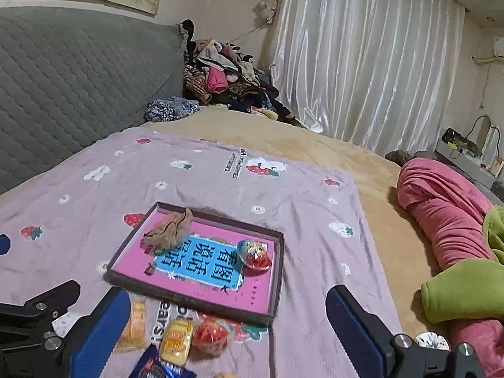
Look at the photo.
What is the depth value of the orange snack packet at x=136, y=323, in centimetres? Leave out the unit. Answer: 33.3
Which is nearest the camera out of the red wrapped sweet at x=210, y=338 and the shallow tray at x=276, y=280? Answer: red wrapped sweet
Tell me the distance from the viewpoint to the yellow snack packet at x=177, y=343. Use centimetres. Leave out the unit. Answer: 31.7
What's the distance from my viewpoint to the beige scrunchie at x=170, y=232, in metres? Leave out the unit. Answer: 0.481
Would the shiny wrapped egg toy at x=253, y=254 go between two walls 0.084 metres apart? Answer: yes
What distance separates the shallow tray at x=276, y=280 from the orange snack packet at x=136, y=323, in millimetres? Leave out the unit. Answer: 266
